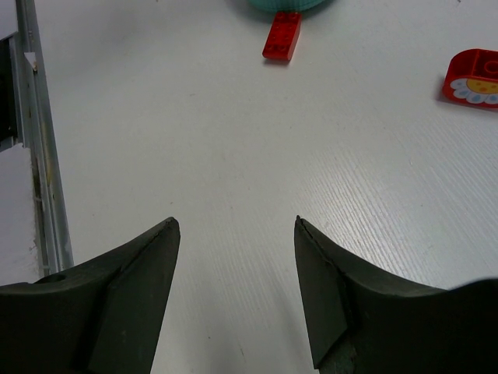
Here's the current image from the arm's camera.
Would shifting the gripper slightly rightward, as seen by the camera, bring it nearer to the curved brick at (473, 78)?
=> Yes
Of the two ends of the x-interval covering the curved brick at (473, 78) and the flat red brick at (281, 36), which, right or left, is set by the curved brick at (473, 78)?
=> Right
